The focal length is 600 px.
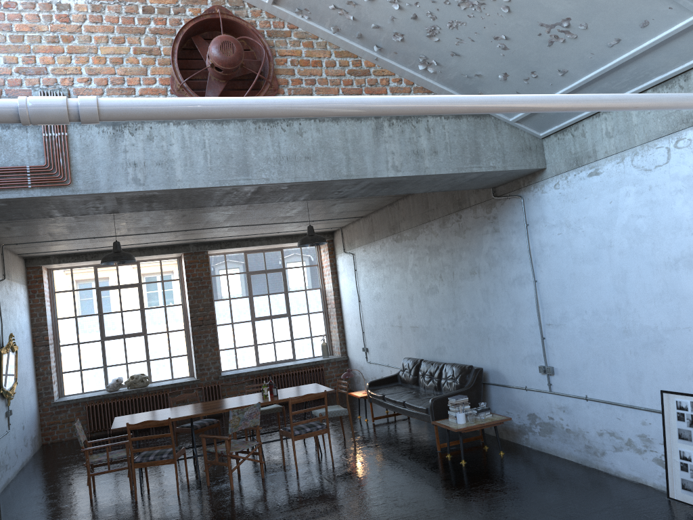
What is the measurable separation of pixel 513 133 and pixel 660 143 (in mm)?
1744

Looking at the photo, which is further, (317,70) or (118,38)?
(317,70)

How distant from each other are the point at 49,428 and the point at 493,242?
9.98 metres

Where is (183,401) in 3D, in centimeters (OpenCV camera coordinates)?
(-364, 316, 1337)

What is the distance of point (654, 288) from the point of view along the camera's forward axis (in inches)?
223

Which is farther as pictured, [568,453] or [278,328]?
[278,328]

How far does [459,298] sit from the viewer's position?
9.16 m

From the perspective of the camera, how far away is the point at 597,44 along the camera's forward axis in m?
5.15

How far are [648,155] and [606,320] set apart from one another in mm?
1762

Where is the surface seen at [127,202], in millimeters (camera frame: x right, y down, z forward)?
(-2177, -569, 5969)

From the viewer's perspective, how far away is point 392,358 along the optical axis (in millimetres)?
11930

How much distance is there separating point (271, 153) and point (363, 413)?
6917mm

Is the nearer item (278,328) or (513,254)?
(513,254)

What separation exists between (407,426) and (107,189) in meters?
6.42

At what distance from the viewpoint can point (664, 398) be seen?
18.5 ft

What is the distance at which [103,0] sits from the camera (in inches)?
224

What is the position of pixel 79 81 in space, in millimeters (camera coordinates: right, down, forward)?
(-2464, -1646, 5538)

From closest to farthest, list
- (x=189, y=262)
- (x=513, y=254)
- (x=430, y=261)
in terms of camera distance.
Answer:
(x=513, y=254)
(x=430, y=261)
(x=189, y=262)

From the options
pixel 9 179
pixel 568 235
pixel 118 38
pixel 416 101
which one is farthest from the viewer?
pixel 568 235

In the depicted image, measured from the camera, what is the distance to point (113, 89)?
18.5 feet

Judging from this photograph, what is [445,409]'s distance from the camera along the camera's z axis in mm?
8198

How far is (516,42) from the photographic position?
18.0 ft

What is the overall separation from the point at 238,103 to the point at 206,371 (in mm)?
11758
